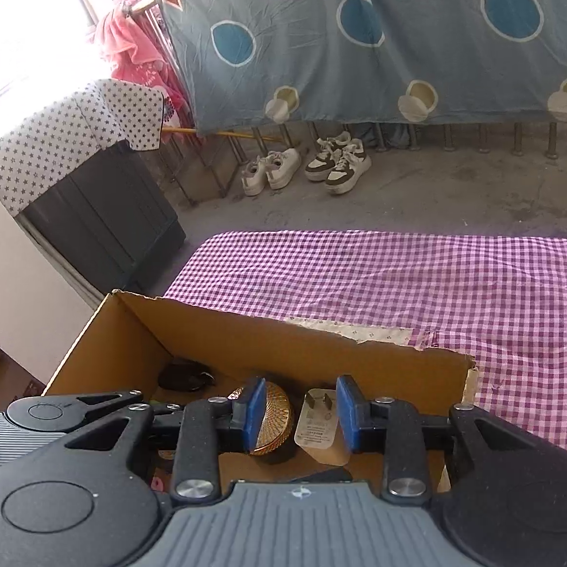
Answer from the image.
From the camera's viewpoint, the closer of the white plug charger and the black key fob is the white plug charger.
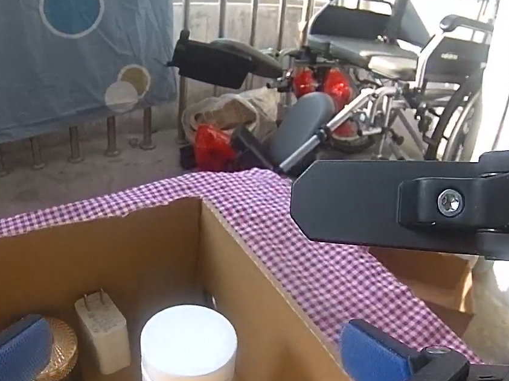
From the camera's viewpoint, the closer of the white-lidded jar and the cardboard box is the white-lidded jar.
